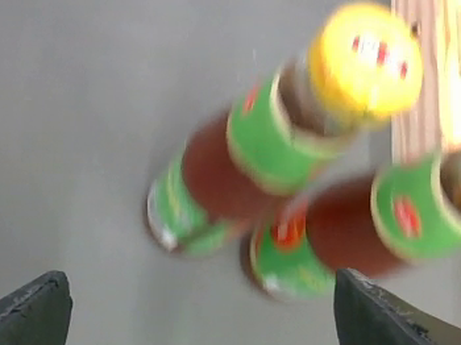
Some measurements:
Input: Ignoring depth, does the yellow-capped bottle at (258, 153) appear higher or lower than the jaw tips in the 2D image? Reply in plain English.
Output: In the 2D image, the yellow-capped bottle at (258, 153) appears higher than the jaw tips.
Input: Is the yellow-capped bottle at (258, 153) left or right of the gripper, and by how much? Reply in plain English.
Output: The side offset from the fingertips to the yellow-capped bottle at (258, 153) works out to 2.1 centimeters right.
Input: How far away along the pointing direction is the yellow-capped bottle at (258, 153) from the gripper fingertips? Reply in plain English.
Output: The along-axis distance from the fingertips to the yellow-capped bottle at (258, 153) works out to 5.6 centimeters.
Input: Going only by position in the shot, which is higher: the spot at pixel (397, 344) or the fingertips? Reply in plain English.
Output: In the shot, the fingertips appear higher than the spot at pixel (397, 344).
